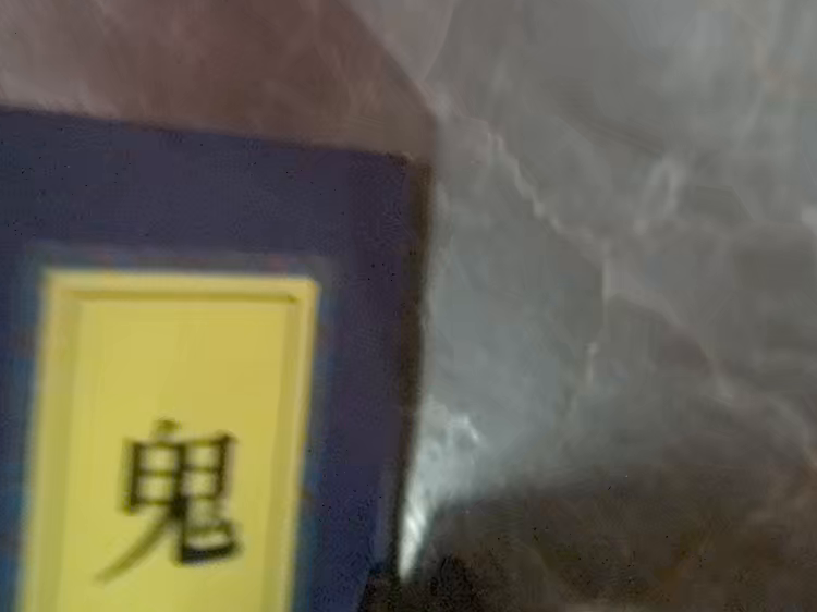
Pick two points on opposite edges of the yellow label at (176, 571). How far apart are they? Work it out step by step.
Real size ≈ 2.9 cm
Edges: (21, 560), (291, 580)
Size in the image = √((291 − 21)² + (580 − 560)²) = 271 px
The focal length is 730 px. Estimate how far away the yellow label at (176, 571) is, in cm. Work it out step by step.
Depth = focal length × real size ÷ size in the image = 730 × 2.9 ÷ 271 = 7.8 cm
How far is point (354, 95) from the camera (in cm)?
10.7
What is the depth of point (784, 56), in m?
0.085
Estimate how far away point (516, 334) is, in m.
0.095
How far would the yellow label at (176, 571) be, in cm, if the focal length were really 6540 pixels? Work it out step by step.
Depth = focal length × real size ÷ size in the image = 6540 × 2.9 ÷ 271 = 70.0 cm
